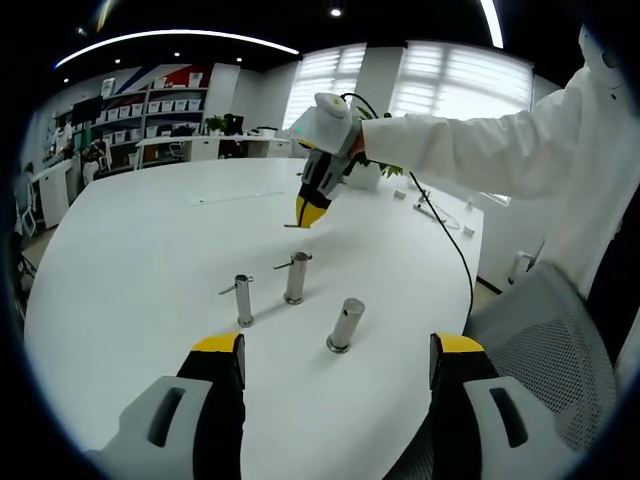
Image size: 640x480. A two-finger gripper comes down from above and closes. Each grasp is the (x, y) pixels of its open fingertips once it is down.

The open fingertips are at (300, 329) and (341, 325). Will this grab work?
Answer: No

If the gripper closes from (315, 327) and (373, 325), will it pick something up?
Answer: Yes

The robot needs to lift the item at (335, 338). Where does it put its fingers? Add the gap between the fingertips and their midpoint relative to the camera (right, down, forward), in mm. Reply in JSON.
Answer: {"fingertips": [[326, 318], [365, 334]], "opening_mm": 42, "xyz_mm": [12, 81, 197]}

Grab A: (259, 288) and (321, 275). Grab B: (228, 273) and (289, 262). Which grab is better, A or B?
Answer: A

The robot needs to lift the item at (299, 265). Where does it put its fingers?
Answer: [[262, 294], [312, 265]]

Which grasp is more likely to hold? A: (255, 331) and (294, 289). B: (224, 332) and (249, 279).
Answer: B

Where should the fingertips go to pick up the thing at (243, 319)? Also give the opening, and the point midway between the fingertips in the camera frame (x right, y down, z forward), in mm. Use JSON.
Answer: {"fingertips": [[215, 307], [261, 299]], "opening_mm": 50, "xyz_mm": [-94, 60, 190]}

